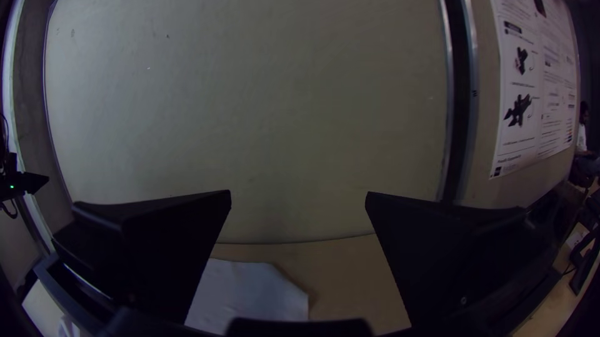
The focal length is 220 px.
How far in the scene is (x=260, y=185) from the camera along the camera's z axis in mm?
493

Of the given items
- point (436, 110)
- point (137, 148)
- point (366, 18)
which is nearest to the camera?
point (366, 18)

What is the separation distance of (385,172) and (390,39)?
306 mm

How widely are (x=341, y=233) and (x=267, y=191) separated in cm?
22.7

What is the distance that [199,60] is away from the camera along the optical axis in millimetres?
415

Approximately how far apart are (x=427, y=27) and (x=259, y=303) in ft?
2.303

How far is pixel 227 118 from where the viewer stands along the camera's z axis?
450mm

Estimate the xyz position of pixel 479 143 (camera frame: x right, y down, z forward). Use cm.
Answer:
(50.2, 0.4, 44.3)

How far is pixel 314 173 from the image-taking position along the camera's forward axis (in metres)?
0.481

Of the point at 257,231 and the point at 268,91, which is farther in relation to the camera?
the point at 257,231

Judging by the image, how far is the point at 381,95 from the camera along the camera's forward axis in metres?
0.430

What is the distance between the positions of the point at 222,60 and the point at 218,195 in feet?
1.316

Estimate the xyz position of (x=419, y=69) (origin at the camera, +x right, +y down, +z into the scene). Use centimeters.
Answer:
(27.1, -16.5, 41.1)

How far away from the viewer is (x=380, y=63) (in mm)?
412

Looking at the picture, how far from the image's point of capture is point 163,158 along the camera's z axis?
48.1cm

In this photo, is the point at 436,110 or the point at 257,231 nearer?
the point at 436,110

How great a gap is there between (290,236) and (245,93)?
14.72 inches

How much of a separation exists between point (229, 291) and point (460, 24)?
0.833m

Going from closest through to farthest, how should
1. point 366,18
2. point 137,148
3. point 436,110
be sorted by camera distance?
point 366,18, point 436,110, point 137,148

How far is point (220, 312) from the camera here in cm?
30.6

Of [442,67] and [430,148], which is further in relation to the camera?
[430,148]

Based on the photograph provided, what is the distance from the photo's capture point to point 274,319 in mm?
298

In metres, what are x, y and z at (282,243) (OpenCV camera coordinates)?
(-0.045, 0.272, 0.535)
